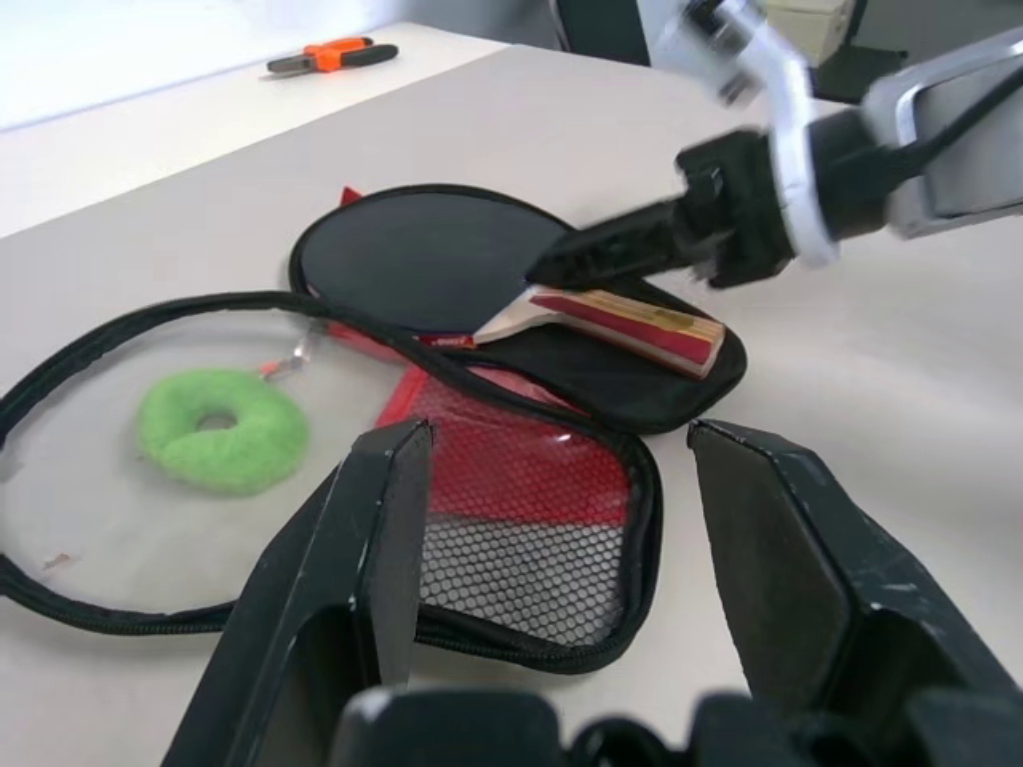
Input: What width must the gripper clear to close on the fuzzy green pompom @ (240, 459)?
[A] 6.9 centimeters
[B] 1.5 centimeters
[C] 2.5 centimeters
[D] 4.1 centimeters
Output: A
